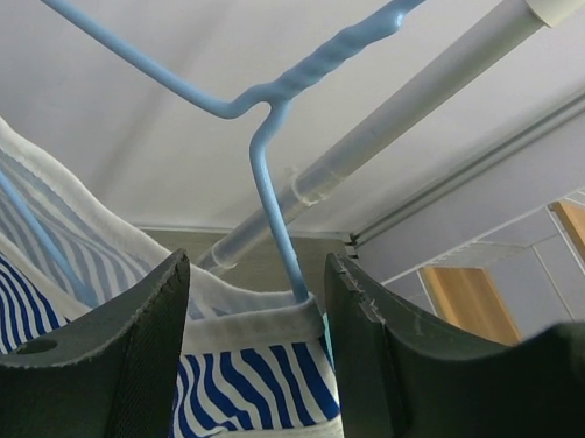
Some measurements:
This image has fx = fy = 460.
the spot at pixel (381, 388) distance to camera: 8 cm.
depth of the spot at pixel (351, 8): 42 cm.
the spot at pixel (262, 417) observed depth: 16 cm.
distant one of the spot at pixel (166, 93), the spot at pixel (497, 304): The spot at pixel (497, 304).
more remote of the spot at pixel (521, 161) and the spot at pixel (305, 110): The spot at pixel (521, 161).
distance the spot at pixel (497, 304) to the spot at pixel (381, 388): 67 cm.
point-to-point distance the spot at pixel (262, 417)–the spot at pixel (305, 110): 43 cm.
